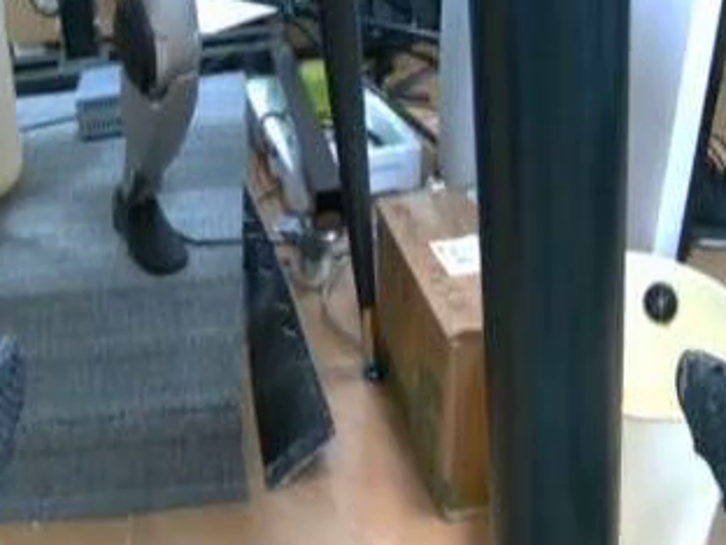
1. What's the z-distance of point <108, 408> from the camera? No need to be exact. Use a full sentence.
The z-distance from the camera to point <108, 408> is 0.91 m.
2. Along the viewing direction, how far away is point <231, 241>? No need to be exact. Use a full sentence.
In this image, the depth of point <231, 241> is roughly 1.22 m.
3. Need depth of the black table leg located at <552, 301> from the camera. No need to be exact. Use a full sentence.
The z-distance from the camera to the black table leg located at <552, 301> is 0.26 m.
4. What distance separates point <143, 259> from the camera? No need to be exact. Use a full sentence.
Seen from the camera, point <143, 259> lies at a depth of 1.16 m.
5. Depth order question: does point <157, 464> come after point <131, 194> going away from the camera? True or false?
false
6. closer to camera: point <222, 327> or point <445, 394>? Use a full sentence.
Weighing point <222, 327> against point <445, 394> for camera distance, the nearer is point <445, 394>.
